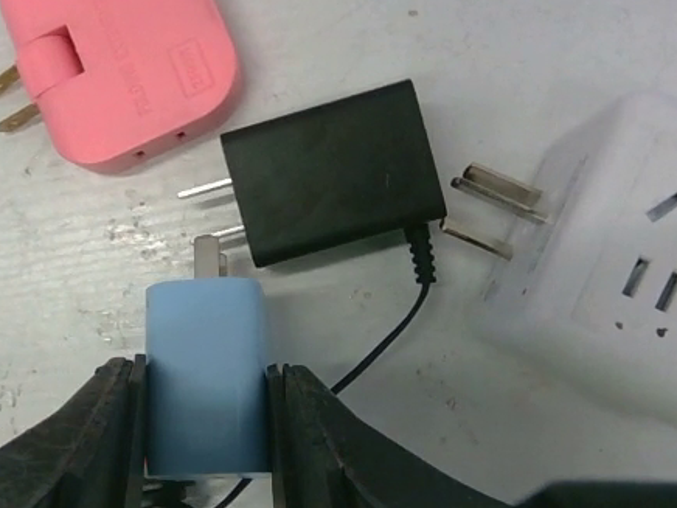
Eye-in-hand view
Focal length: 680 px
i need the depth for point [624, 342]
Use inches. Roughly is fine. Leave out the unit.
5
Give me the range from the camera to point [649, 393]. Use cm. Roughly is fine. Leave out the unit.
14
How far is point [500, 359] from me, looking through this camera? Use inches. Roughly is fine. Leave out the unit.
8
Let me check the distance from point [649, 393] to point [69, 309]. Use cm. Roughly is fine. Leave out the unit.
15
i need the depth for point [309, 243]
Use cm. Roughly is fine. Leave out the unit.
17
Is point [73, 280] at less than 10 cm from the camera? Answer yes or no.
No.
